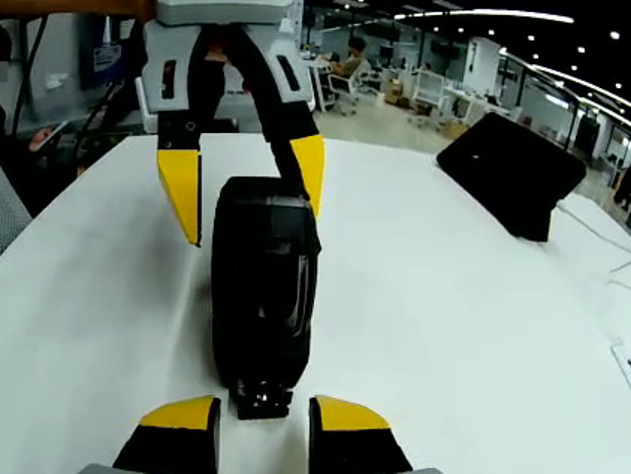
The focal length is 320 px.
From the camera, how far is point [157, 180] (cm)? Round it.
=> About 33 centimetres.
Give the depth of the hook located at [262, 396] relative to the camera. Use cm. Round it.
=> Roughly 13 centimetres.
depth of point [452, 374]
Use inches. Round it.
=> Maybe 7 inches.
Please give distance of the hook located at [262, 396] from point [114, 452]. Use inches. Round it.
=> That's roughly 3 inches.
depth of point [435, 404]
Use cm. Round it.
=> Looks like 15 centimetres.
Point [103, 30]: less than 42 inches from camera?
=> nope
